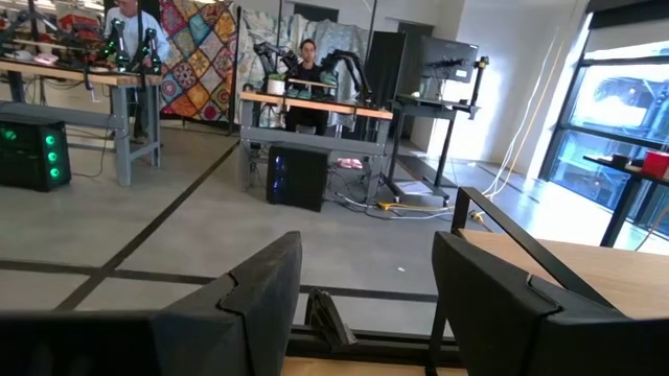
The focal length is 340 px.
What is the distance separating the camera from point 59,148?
9.295 ft

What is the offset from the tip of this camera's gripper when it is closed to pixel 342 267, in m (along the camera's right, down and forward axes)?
(0.020, 0.493, 2.162)

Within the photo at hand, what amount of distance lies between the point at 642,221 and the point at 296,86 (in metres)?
3.507

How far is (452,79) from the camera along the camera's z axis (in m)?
3.254

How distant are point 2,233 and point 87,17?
193.4 centimetres

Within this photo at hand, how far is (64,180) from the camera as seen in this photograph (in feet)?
9.587

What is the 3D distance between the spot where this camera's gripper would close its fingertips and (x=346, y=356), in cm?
36.1

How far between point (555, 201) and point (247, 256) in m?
3.808

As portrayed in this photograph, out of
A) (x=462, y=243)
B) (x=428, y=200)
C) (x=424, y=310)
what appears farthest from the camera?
(x=428, y=200)

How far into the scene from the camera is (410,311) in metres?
1.919

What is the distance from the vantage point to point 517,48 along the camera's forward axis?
4.663 metres

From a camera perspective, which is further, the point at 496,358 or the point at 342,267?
the point at 342,267

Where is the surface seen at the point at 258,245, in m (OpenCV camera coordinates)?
(-0.558, 0.385, 2.390)

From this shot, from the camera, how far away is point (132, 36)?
3069mm

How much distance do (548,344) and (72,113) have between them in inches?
148.12

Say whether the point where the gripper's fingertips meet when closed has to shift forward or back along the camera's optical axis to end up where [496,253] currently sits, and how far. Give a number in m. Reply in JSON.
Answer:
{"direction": "forward", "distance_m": 0.127}

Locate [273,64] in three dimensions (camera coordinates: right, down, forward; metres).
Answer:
(-0.570, -1.126, 2.985)

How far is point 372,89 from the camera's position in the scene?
3.140 m

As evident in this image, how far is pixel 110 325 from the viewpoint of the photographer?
3.4 cm

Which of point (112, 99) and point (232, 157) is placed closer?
point (112, 99)

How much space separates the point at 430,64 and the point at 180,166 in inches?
112.57

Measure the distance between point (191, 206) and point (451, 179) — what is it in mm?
3132

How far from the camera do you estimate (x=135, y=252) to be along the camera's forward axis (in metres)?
2.098

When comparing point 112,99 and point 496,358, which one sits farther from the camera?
point 112,99

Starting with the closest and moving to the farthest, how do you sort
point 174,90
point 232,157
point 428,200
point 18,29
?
point 18,29 → point 428,200 → point 232,157 → point 174,90

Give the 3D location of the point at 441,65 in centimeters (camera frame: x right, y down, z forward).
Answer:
(98.1, -119.4, 318.5)

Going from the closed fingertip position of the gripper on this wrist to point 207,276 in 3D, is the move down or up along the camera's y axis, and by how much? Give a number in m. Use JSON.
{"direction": "down", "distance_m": 0.476}
